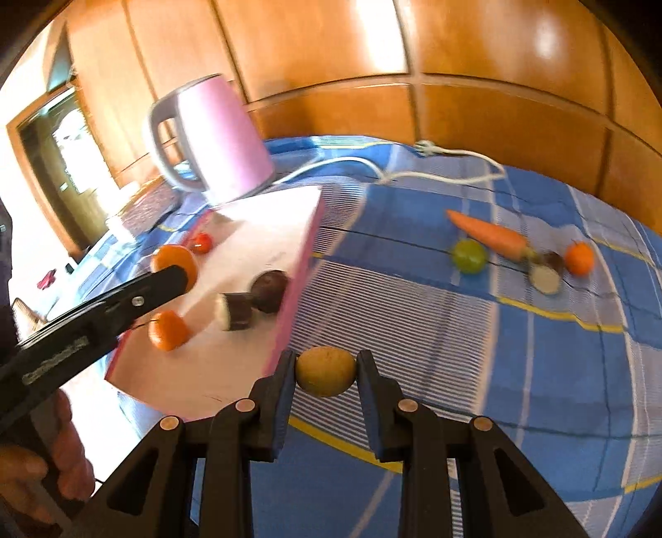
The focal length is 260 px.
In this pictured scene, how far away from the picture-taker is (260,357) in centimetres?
19.6

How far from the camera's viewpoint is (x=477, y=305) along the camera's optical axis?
19.2cm

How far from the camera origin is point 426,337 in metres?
0.184

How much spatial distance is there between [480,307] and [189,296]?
0.303 m

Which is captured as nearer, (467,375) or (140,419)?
(467,375)

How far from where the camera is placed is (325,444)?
0.472 feet

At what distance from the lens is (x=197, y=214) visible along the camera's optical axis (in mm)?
455

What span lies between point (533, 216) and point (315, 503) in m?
0.382

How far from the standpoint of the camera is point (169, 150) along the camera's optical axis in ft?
2.252

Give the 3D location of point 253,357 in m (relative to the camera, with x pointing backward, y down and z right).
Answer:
(-0.197, 0.056, -0.059)

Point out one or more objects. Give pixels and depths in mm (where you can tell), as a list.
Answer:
- small orange (579, 258)
- carrot (486, 234): 226 mm
- green fruit (468, 255): 205 mm
- small yellow-brown fruit (326, 371): 106 mm

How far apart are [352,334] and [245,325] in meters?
0.090

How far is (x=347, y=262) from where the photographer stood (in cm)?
25.7

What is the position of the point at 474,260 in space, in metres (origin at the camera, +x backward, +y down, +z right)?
(-0.202, -0.025, 0.135)

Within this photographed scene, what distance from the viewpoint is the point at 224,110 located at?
0.311m

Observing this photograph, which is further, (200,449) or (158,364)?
(158,364)

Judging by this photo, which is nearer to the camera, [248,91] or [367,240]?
[367,240]

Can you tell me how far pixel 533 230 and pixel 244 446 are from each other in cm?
34.0
